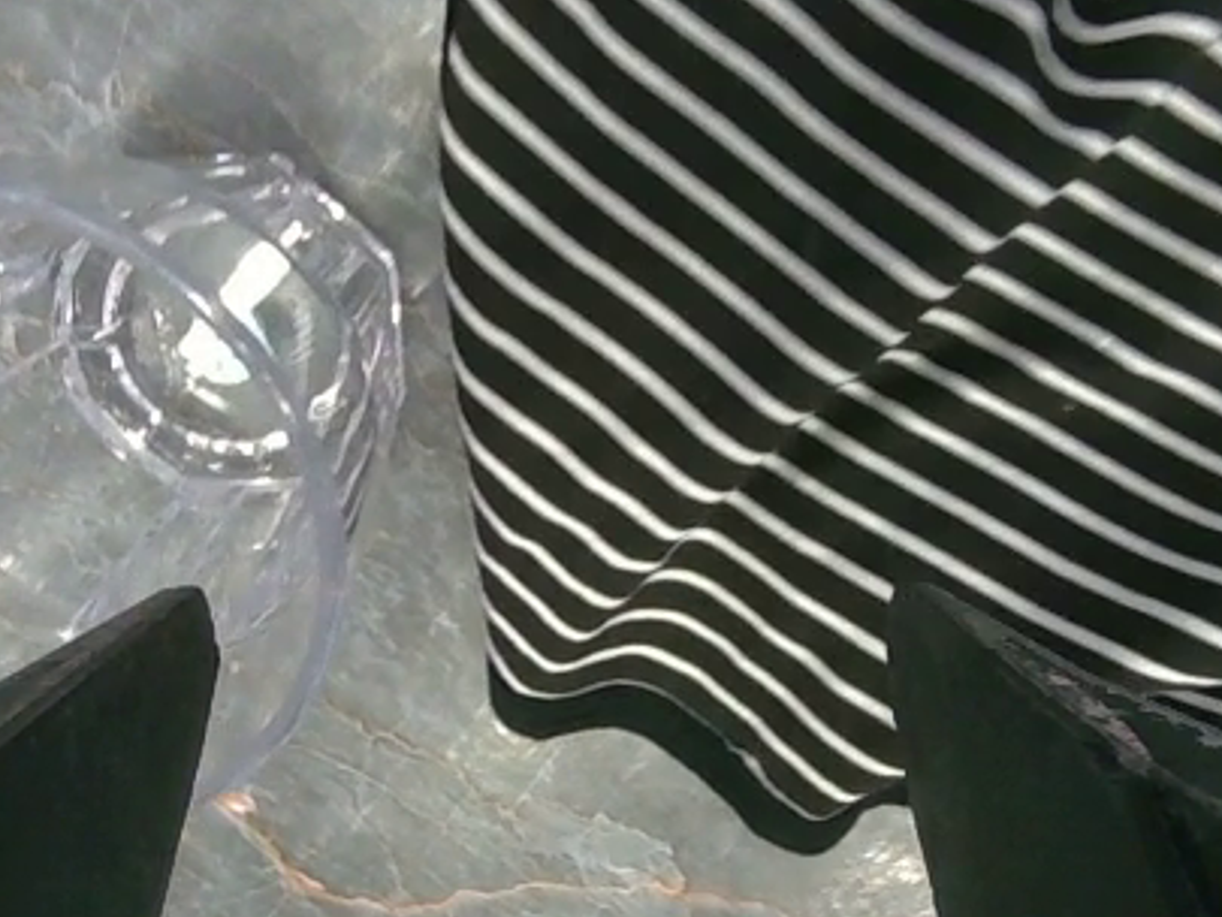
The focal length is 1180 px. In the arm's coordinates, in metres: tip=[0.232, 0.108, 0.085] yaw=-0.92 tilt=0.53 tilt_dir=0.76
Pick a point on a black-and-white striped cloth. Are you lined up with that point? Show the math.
Black-and-white striped cloth: at (976, 131)
Going straight down, the gripper lands at: (564, 469)
Error right in the picture: about 0.060 m
Error up in the picture: about 0.054 m
Picture right, in the arm's axes = (cos(yaw), sin(yaw)) = (cos(-0.92), sin(-0.92)) = (0.606, -0.796)
Picture up, in the arm's axes = (-sin(yaw), cos(yaw)) = (0.796, 0.606)
Move = error right * picture right + error up * picture up = 0.060 * (0.606, -0.796) + 0.054 * (0.796, 0.606) = (0.079, -0.015) m
New position = tip + move = (0.232, 0.108) + (0.079, -0.015) = (0.311, 0.093) m
Length of the move = sqrt(0.079^2 + (-0.015)^2) = 0.080 m
Lined up (within 0.02 m)? 0.080 >= 0.02, so no
